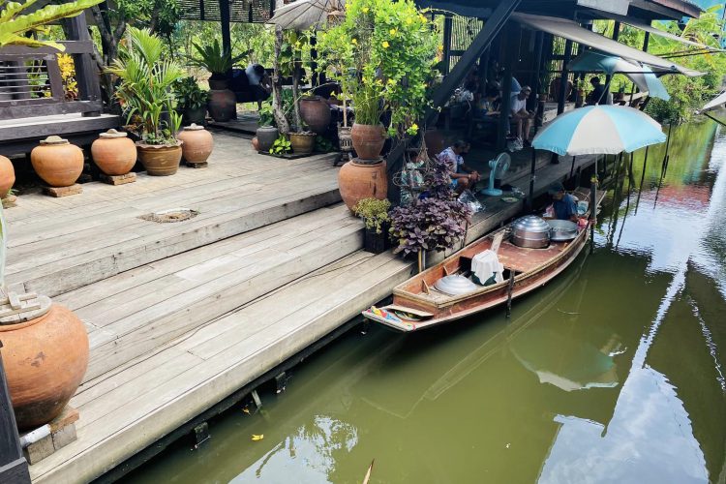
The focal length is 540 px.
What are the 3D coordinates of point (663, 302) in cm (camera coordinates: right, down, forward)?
(350, 70, 629)

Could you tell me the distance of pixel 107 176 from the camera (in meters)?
6.42

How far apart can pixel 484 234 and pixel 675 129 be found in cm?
1555

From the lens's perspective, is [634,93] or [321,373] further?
[634,93]

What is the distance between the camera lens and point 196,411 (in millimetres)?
3459

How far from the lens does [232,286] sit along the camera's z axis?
4.38 metres

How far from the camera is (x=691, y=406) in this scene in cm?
445

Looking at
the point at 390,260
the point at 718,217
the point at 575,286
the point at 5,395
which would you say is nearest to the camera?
the point at 5,395

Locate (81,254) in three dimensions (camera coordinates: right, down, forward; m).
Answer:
(-2.27, 0.10, 4.36)

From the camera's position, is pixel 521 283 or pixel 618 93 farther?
pixel 618 93

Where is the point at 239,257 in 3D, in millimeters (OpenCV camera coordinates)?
(-1129, 137, 4945)

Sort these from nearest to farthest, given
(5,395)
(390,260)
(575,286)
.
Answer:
1. (5,395)
2. (390,260)
3. (575,286)

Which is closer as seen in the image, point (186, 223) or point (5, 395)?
point (5, 395)

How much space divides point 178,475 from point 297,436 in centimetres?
87

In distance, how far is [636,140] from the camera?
6.21 m

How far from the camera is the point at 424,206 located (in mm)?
5387

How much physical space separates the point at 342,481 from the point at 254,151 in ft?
19.8

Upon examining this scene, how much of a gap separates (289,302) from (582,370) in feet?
9.01

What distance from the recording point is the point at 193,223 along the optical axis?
5199 millimetres

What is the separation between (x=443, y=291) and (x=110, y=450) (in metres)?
3.24

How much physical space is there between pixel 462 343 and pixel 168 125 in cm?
468

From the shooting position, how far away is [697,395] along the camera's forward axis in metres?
4.59

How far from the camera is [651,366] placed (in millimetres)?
5047
